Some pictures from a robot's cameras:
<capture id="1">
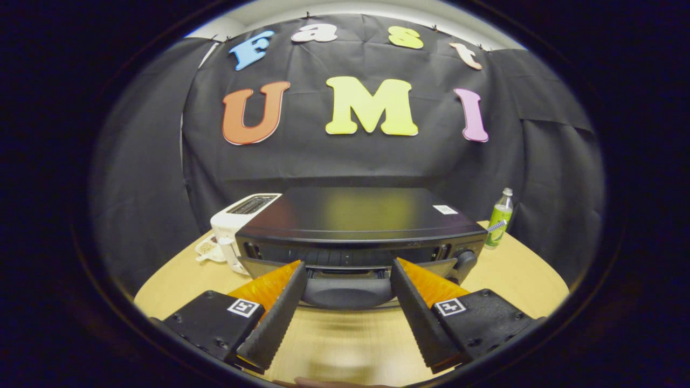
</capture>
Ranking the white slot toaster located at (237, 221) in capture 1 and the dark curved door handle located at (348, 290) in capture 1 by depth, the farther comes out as the white slot toaster.
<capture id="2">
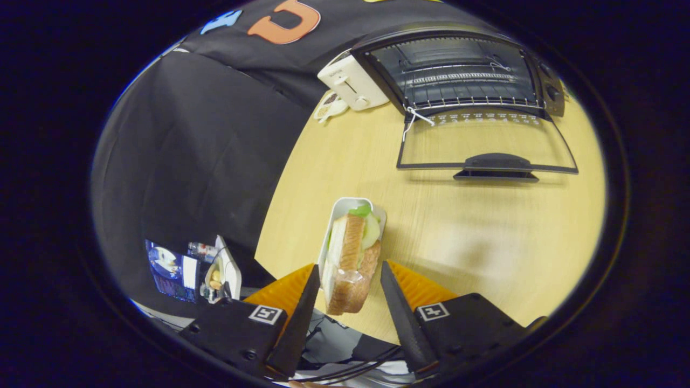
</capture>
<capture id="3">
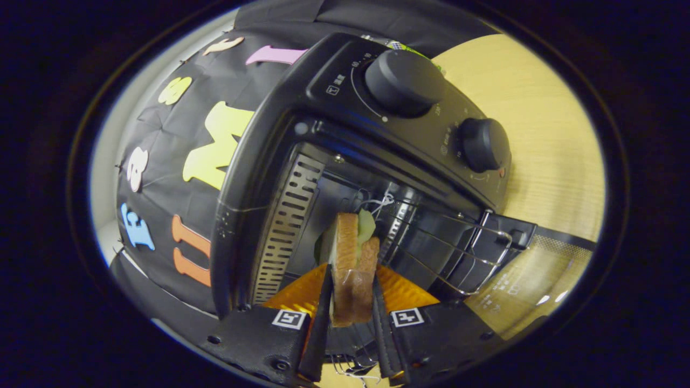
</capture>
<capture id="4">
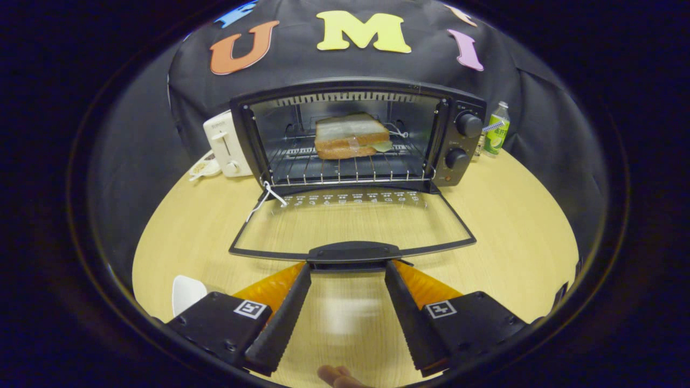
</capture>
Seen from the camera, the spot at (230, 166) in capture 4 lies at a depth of 28.4cm.
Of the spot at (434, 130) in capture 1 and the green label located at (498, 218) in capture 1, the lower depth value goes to the green label located at (498, 218) in capture 1.
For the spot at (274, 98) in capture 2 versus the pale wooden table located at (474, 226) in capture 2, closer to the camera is the pale wooden table located at (474, 226) in capture 2.
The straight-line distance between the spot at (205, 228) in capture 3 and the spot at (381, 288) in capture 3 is 63.9cm.
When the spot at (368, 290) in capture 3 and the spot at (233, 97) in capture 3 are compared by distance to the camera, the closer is the spot at (368, 290) in capture 3.
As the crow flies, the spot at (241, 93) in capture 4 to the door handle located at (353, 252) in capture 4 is 68.6cm.
